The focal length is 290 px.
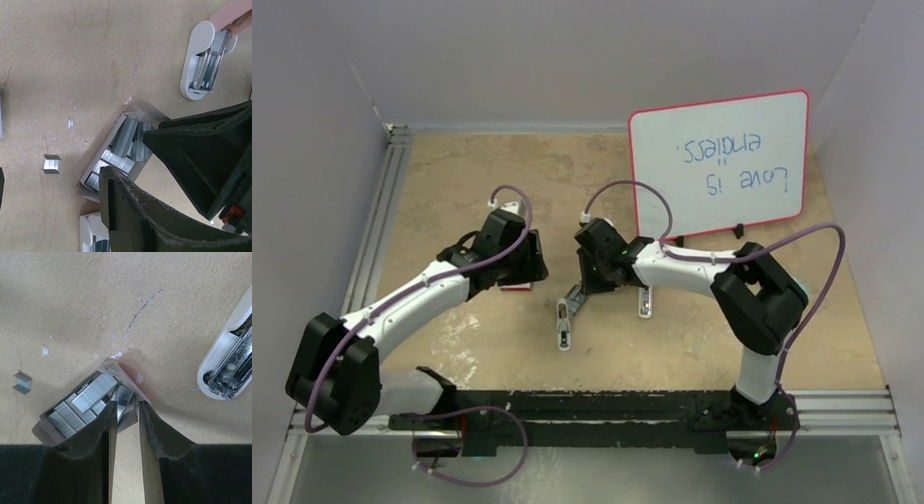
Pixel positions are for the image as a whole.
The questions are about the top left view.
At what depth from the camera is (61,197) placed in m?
0.241

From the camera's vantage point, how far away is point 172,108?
0.274 meters

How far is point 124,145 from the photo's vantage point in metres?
0.247

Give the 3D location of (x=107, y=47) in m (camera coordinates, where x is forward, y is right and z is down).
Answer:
(0.227, -0.015, -0.062)

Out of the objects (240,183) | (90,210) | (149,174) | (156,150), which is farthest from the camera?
(149,174)

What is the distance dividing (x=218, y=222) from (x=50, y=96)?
0.739ft

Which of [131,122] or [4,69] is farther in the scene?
[131,122]

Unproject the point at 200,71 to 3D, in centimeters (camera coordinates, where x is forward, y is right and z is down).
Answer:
(26.1, 6.2, -4.7)

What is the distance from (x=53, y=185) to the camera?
0.234 m

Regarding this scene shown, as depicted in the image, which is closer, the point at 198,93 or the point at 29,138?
the point at 29,138

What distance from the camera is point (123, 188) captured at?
0.111 meters

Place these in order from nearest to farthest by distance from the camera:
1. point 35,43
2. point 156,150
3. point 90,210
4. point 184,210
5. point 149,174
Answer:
point 35,43, point 156,150, point 90,210, point 149,174, point 184,210

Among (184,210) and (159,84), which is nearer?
(159,84)

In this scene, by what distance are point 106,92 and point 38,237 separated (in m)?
0.138

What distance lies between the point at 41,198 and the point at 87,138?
0.209 feet

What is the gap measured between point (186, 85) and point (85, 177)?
119mm

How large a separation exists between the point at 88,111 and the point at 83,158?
0.134 ft

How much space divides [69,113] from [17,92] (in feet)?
0.146

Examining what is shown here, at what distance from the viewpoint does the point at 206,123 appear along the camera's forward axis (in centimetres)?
20.3

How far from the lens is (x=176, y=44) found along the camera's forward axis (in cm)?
25.8

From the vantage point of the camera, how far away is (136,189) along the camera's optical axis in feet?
0.367

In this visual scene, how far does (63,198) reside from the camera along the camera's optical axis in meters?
0.242

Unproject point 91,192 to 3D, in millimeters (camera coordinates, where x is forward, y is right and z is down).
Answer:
(249, -31, 58)
